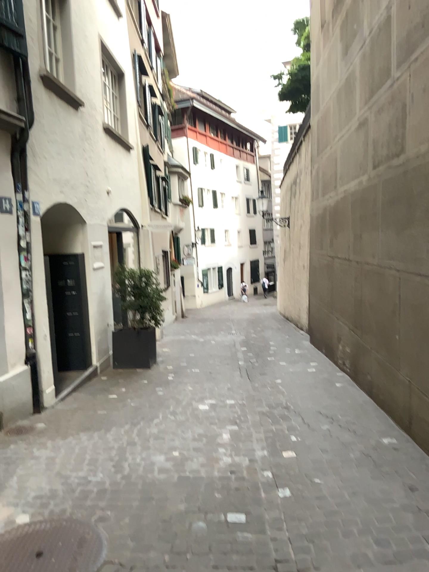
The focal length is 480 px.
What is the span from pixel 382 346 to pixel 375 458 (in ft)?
4.32

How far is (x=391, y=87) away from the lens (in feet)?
13.8

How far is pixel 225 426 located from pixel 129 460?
1063 millimetres

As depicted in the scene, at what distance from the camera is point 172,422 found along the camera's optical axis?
4.62 meters

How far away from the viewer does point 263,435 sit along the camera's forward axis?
422cm

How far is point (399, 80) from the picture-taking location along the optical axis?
3979 millimetres

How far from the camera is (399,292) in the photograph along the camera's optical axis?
4.15 meters

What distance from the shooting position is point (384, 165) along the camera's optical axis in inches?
173

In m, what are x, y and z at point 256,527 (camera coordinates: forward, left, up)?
(2.75, -0.24, -1.40)

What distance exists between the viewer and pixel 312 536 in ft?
8.66

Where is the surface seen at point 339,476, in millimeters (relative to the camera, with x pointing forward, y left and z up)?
(3346, -872, -1345)

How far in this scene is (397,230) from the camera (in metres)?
4.15

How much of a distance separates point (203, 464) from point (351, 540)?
134 cm

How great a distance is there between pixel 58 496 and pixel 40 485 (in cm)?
25

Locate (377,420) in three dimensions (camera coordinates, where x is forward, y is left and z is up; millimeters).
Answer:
(4422, -1505, -1260)

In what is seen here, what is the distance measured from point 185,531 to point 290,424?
1.96 metres

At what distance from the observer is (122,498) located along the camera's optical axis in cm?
312
